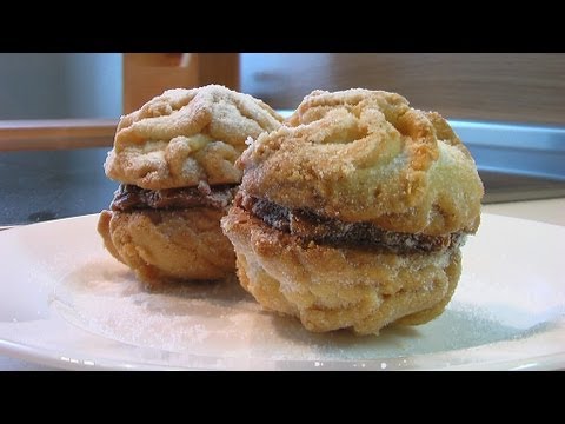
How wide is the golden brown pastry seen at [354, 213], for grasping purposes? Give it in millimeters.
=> About 56 mm.
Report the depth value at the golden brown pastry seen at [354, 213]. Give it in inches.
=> About 10 in.
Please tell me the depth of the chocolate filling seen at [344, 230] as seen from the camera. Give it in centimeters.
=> About 25 cm.
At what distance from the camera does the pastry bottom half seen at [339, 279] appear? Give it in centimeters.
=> About 25 cm.
